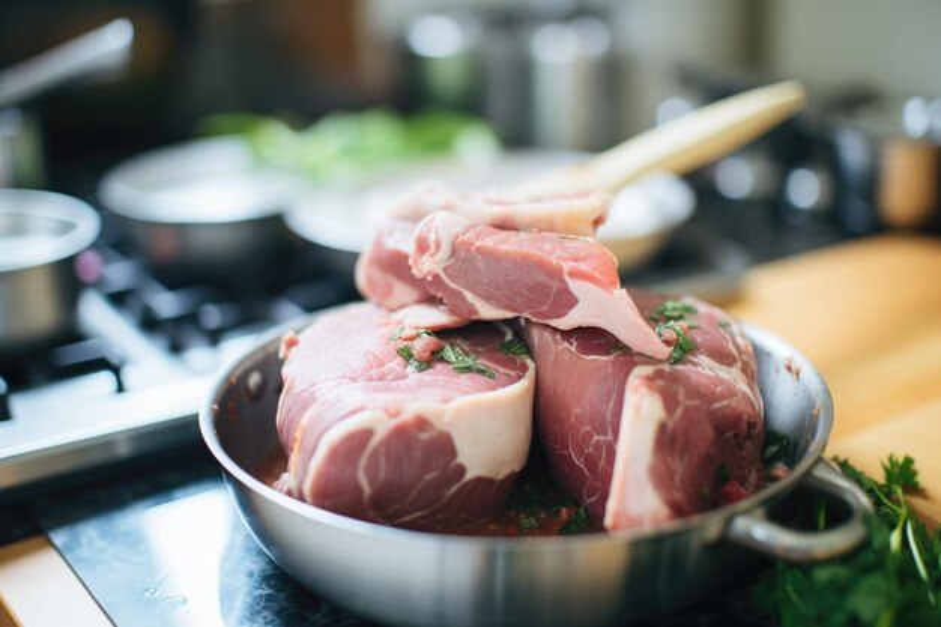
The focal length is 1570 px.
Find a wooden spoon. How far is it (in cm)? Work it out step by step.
Location: (677, 142)
Endpoints: (511, 193), (803, 96)
Apparent size = √((803 − 511)² + (193 − 96)²) = 308 px
True size ≈ 19.1 cm
Depth = focal length × true size / apparent size = 1570 × 19.1 / 308 = 97.4 cm
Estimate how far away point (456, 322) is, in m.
0.82
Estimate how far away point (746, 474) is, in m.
0.78
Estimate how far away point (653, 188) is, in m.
1.19
